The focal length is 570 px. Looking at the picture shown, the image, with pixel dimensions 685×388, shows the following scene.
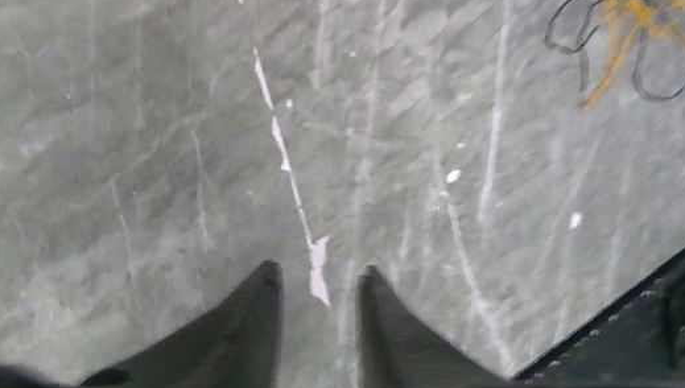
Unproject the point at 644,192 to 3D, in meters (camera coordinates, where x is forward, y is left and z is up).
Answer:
(0.379, -0.202, 0.001)

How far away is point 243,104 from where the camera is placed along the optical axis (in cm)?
22.1

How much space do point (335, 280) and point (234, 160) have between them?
0.073 meters

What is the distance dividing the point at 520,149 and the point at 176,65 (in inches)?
7.40

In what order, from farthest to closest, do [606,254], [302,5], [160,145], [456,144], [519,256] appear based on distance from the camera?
[606,254] > [519,256] > [456,144] > [302,5] > [160,145]

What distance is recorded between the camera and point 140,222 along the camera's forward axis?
0.206 m

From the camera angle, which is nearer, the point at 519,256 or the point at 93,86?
the point at 93,86

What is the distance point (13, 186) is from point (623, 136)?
1.097 feet

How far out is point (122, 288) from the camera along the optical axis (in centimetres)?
20.6

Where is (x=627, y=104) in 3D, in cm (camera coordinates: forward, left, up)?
(35.5, -17.8, 5.5)

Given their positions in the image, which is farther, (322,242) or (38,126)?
(322,242)

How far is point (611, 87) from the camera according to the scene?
34.4 cm

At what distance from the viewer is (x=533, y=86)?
30.6cm

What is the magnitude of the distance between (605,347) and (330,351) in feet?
0.722

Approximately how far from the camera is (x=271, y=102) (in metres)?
0.227

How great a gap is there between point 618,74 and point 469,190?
135mm

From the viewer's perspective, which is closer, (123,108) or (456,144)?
(123,108)

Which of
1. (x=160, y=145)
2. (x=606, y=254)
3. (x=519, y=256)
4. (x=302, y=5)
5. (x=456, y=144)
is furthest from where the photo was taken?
(x=606, y=254)

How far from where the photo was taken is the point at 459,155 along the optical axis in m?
0.285

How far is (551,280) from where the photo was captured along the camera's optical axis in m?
0.339

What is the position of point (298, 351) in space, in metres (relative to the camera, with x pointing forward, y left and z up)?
(0.250, 0.019, -0.070)

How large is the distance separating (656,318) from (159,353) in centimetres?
41.7

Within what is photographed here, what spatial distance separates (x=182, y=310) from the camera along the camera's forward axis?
219 mm
